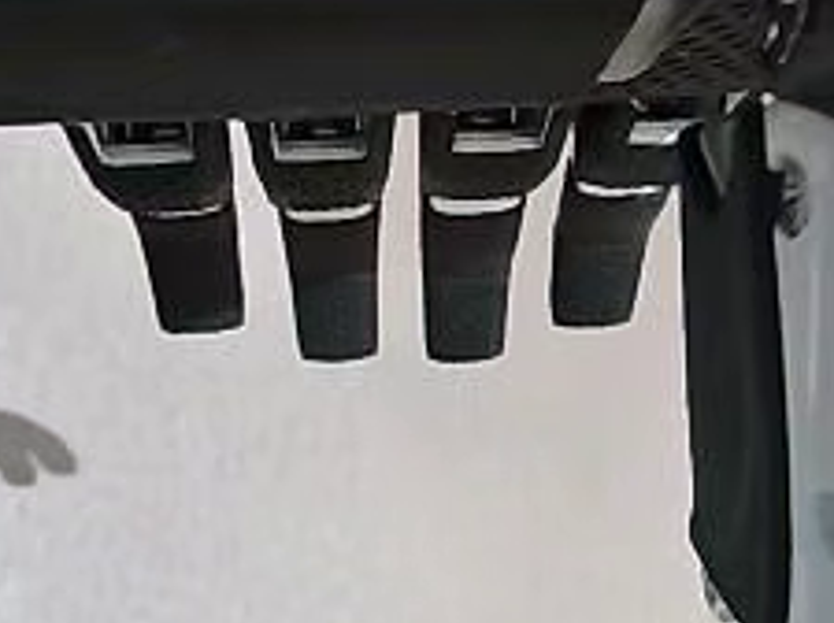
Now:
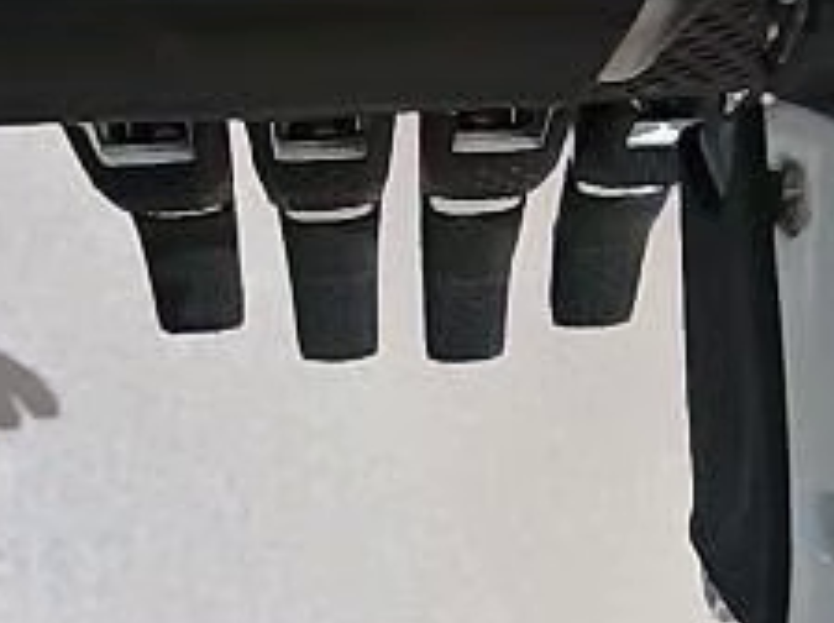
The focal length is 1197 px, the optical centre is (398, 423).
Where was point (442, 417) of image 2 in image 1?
[470, 541]
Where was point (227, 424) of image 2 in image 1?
[247, 547]
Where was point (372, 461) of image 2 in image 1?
[397, 587]
